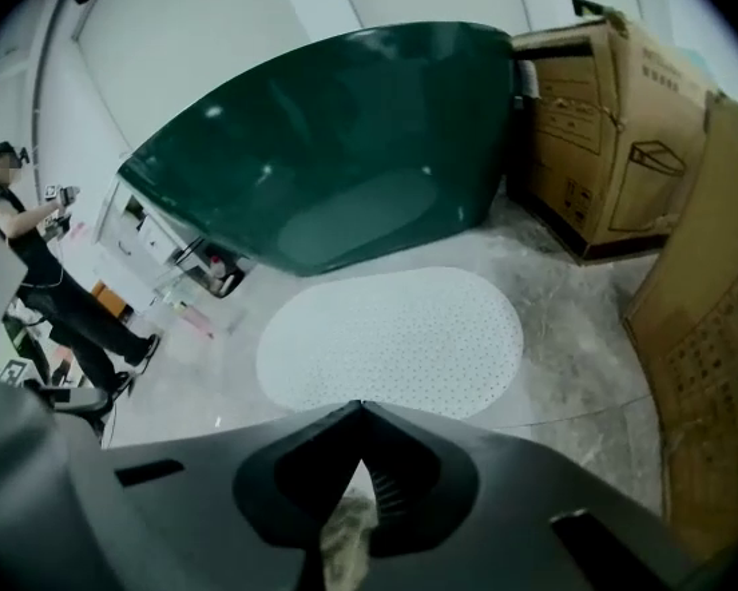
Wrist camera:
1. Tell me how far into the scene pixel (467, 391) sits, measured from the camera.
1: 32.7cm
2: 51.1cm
1
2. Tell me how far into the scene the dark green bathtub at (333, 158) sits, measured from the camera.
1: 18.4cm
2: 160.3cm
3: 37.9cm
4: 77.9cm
3
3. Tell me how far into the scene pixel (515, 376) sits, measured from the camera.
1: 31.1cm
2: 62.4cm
1
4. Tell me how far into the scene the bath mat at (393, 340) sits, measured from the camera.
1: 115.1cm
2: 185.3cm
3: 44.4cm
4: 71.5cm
3
